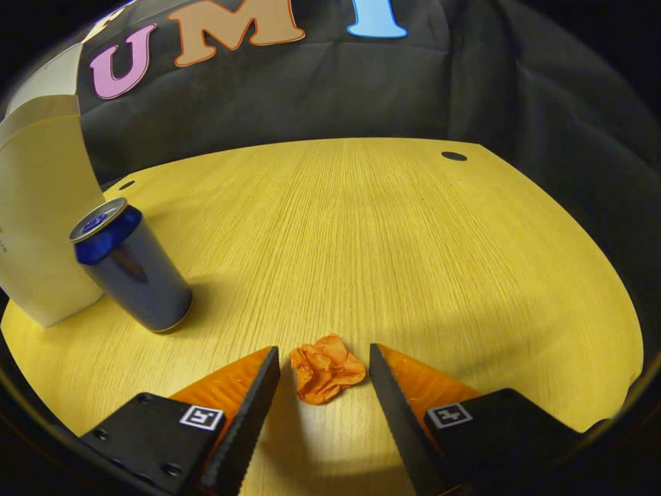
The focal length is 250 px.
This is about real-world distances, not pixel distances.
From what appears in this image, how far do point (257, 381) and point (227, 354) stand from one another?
68 mm

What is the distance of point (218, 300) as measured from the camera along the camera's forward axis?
0.192m

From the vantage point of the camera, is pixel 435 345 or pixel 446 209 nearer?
pixel 435 345

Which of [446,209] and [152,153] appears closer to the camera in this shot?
[446,209]

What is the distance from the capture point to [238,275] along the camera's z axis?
0.214 metres

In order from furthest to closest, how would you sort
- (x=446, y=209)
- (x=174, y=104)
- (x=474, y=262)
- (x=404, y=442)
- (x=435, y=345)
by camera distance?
(x=174, y=104), (x=446, y=209), (x=474, y=262), (x=435, y=345), (x=404, y=442)

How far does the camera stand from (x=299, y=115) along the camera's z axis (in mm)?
563

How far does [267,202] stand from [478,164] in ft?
1.297

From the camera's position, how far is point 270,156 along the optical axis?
1.551ft

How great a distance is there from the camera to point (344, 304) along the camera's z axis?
0.184 metres

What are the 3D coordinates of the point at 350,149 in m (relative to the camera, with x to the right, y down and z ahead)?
(0.041, -0.225, 0.470)

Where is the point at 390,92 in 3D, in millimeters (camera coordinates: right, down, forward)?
(154, -451, 512)

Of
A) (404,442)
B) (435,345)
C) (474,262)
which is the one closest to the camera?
(404,442)

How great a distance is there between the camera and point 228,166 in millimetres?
457

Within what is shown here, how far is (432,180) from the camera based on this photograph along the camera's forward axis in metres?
0.343

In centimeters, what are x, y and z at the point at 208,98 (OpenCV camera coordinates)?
(-31.1, -46.0, 49.7)

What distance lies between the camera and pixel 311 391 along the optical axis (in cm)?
12.8

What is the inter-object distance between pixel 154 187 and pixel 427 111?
2.270 ft

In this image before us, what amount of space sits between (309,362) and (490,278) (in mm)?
173

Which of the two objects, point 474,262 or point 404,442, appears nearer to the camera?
point 404,442

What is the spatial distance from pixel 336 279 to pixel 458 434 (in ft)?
0.533

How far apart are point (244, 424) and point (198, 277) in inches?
7.05

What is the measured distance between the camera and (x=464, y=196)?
0.305 m
